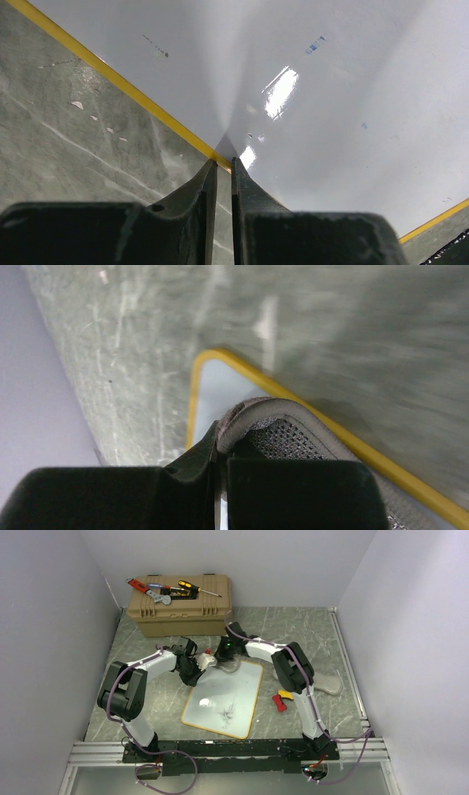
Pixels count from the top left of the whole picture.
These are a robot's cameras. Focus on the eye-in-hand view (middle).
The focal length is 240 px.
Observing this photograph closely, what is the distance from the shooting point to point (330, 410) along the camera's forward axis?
111 mm

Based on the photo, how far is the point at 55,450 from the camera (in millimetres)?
550

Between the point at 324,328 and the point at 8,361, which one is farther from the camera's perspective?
the point at 8,361

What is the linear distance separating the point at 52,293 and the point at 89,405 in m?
0.216

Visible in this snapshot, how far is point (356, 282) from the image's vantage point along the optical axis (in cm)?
8.4

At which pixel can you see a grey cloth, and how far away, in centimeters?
[277, 427], 10.3 centimeters

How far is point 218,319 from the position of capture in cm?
13.6

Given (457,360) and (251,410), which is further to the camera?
(251,410)

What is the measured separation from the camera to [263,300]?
112 mm

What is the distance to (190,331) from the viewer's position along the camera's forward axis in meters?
0.158

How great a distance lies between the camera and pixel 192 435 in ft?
0.705

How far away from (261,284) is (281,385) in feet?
0.164

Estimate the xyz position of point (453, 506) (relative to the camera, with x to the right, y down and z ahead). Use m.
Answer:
(0.081, 0.042, 0.090)

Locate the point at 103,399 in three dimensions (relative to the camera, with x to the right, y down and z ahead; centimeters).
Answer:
(-21.5, 0.5, 37.8)

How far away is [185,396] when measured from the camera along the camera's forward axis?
0.197 m

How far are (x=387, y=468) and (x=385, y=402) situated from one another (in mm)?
30

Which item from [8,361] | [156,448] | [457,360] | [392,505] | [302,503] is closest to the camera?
[302,503]

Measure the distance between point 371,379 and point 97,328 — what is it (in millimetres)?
289
